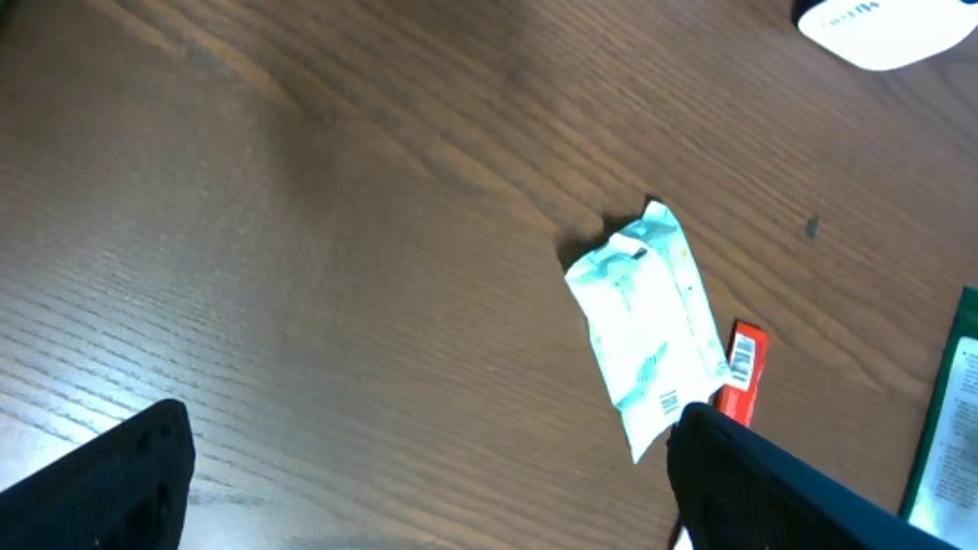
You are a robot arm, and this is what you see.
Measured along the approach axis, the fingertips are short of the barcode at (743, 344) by 23.6 centimetres.
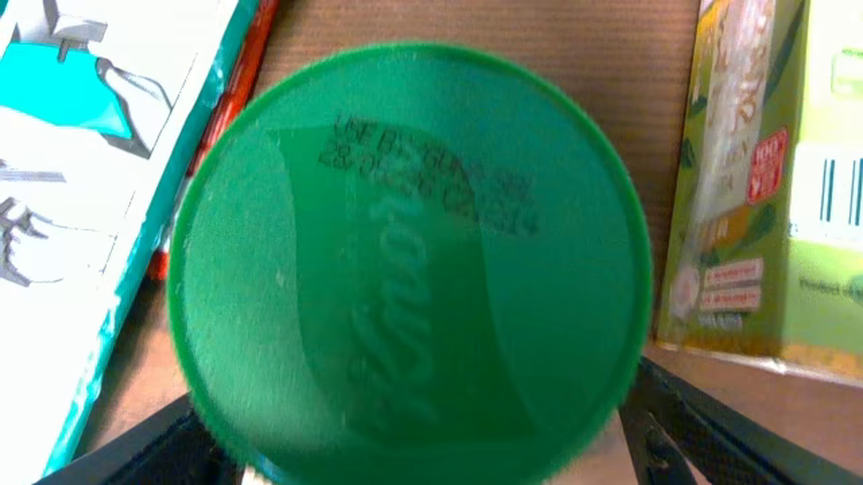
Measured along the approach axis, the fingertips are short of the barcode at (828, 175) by 1.1 centimetres.
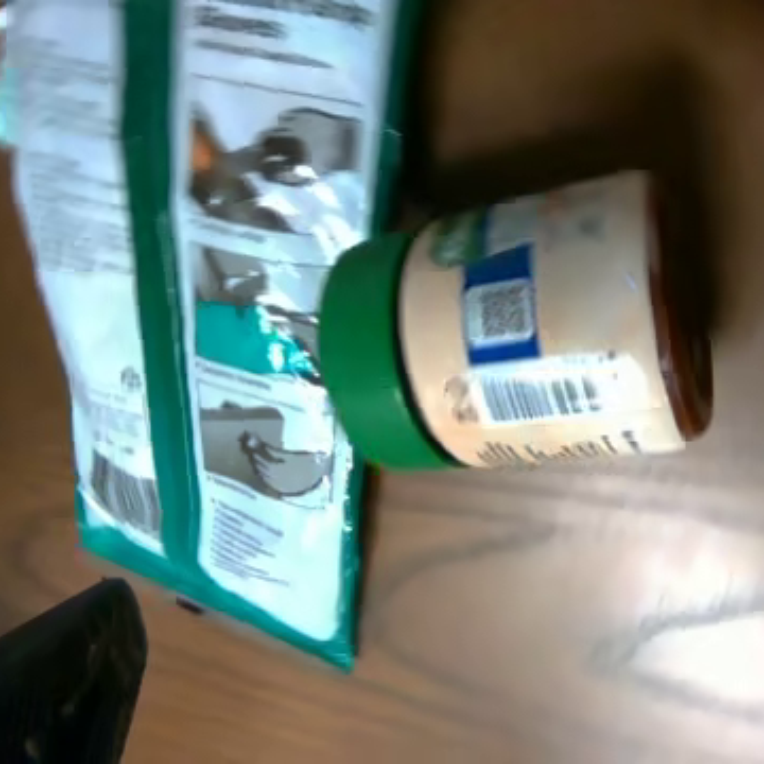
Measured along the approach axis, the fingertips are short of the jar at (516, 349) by 6.3 centimetres.
